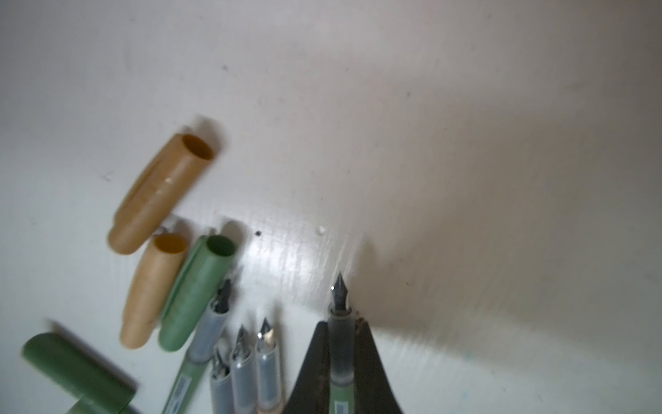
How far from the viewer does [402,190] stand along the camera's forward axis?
0.084 meters

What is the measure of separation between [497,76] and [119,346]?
206mm

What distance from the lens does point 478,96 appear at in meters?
0.072

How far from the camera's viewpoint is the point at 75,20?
8.7 centimetres

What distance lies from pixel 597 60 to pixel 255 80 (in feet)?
0.346

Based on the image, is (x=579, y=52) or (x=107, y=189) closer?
(x=579, y=52)

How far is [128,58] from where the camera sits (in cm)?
8.8

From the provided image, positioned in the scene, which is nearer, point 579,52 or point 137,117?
point 579,52

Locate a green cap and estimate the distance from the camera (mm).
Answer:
(195, 294), 99 mm

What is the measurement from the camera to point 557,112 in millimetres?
69

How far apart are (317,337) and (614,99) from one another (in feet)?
0.383

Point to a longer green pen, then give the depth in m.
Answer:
[210, 323], 0.105 m

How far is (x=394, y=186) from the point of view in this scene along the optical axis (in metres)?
0.084

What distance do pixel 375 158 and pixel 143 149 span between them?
92 millimetres

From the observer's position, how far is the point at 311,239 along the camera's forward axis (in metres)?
0.095

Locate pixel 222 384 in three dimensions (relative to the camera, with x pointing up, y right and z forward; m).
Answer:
(-0.078, -0.051, 0.116)

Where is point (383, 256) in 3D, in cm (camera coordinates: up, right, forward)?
(-1.8, 2.1, 9.2)

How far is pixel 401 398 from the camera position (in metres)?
0.110
